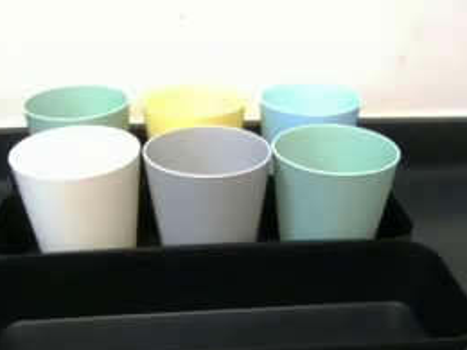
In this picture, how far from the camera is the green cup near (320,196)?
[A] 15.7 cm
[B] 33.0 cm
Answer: B
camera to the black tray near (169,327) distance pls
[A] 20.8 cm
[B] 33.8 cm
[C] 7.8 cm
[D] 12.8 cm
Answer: B
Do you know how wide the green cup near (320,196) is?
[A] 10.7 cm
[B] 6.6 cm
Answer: B
